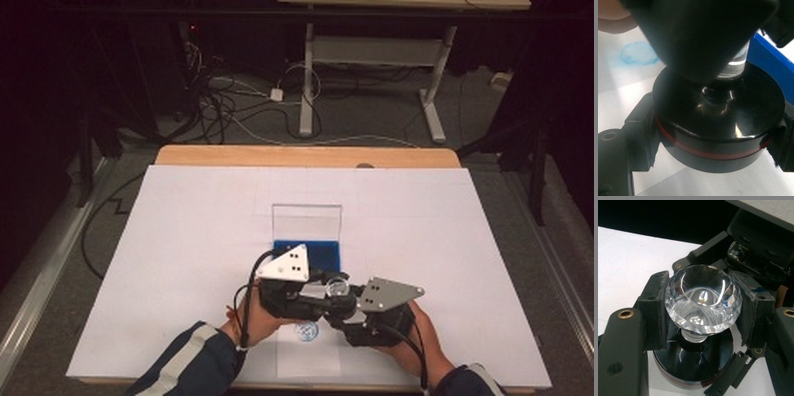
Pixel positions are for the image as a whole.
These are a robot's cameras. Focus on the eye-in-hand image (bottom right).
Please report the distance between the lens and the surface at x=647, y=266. 34.1 centimetres
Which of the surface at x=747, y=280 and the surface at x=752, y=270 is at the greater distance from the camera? the surface at x=752, y=270
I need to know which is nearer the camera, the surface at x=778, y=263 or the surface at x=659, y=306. the surface at x=659, y=306
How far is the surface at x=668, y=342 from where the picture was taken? 12.0 centimetres
